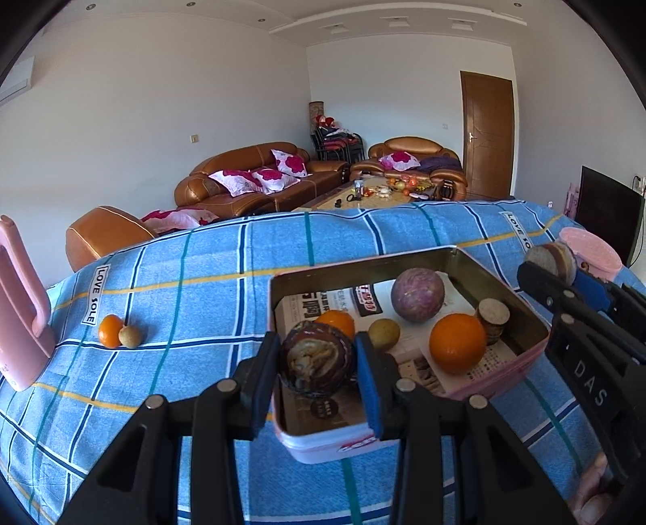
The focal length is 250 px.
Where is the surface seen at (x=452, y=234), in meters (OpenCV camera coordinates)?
(0.177, -0.054, 0.282)

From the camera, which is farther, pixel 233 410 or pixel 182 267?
pixel 182 267

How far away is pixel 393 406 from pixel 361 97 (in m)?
4.551

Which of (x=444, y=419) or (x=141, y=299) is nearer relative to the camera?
(x=444, y=419)

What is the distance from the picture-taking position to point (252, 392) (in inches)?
2.97

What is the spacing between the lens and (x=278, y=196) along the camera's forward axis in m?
2.185

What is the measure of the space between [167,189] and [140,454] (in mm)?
2639

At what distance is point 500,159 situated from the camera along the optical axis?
2.887m

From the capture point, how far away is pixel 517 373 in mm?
120

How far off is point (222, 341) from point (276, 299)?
0.067 m

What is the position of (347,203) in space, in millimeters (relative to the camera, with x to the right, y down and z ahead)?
(210, -484, 1586)

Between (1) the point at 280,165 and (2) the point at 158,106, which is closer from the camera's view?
(2) the point at 158,106

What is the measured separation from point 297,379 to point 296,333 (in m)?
0.022

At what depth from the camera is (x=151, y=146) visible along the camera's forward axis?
1.736 m

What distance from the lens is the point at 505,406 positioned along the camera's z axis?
12.7 centimetres

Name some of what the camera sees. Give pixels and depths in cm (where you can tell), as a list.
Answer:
- pink kettle (20, 307)
- dark round wrinkled fruit (318, 360): 10.0 cm
- pink metal tin (407, 263)
- orange (337, 321)

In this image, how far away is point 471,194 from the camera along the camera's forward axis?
337.6cm

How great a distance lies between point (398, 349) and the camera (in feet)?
0.634
